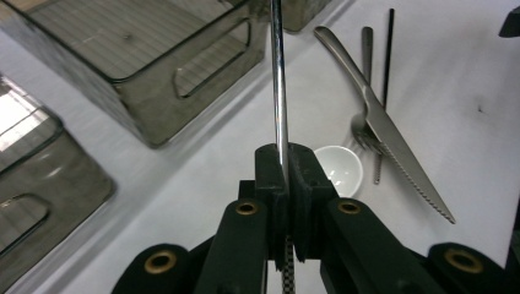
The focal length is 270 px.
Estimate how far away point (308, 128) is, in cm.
23.1
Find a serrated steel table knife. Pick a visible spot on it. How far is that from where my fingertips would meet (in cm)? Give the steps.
Where the fingertips would meet: at (282, 164), depth ~ 11.4 cm
Serrated steel table knife: at (378, 136), depth ~ 21.2 cm
Ahead = object depth - fingertip depth = 21.2 - 11.4 = 9.8 cm
Right of the fingertips ~ 8.5 cm
Down from the fingertips ~ -1.6 cm
Straight-line distance = sqrt(ahead**2 + right**2 + down**2) = sqrt(9.8**2 + 8.5**2 + (-1.6)**2) = 13.1 cm
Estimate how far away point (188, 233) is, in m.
0.18
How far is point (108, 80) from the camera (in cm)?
15.0
